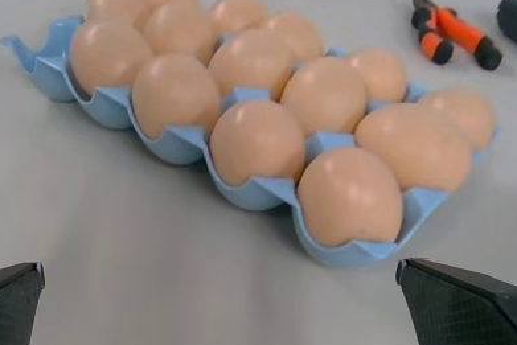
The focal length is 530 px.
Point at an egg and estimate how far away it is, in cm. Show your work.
Pixel: (426, 151)
Edges: (380, 108), (459, 185)
Size in pixels = √((459 − 380)² + (185 − 108)²) = 110 px
Physical size ≈ 4.9 cm
Distance from the camera = focal length × physical size ÷ size in pixels = 530 × 4.9 ÷ 110 = 23.6 cm
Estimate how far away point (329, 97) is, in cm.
25.1
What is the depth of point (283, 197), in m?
0.211
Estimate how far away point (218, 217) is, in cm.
24.8
